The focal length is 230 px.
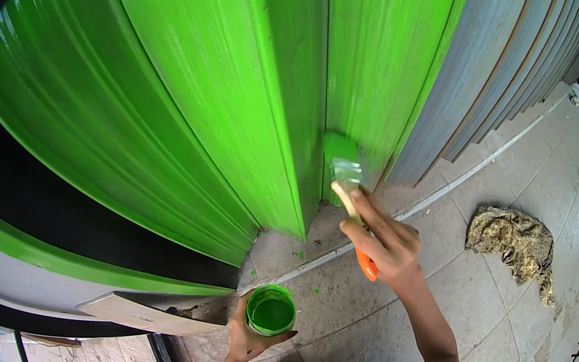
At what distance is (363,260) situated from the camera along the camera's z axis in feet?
0.71

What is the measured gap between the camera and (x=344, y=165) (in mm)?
287

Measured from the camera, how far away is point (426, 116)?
342mm

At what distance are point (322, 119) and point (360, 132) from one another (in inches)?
2.14

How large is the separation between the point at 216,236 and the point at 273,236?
0.22 m

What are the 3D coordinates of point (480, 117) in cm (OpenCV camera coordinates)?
(43.7, -15.4, 38.5)

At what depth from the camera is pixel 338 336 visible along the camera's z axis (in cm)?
45.7

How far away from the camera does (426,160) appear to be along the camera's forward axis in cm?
45.8

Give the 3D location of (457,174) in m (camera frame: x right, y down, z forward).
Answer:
(0.515, -0.025, 0.577)

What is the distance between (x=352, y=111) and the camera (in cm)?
27.3

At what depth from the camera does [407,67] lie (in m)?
0.18

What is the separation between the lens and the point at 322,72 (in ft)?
0.77

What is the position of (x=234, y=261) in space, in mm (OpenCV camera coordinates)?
(-118, 168, 457)

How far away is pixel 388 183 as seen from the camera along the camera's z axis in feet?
1.92

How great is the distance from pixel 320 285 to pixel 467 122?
53.7 cm

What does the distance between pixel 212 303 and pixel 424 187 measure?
66.1 centimetres
